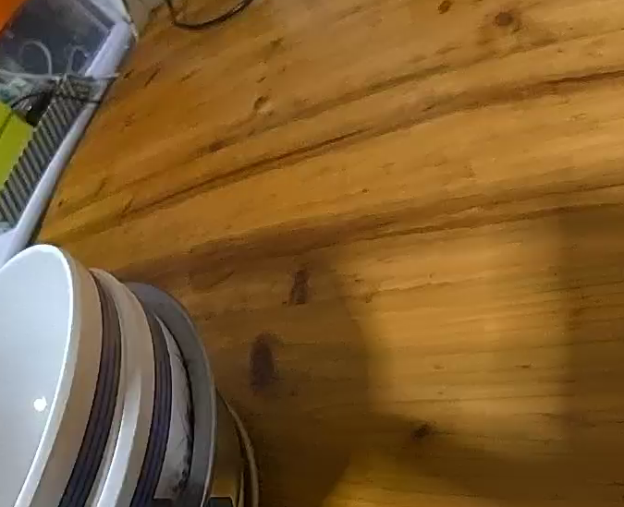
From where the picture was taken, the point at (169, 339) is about 0.135 m away.
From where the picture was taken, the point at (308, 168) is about 0.309 m away.
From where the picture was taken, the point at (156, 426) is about 0.115 m away.
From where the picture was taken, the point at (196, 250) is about 0.327 m away.
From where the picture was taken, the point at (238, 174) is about 0.346 m away.
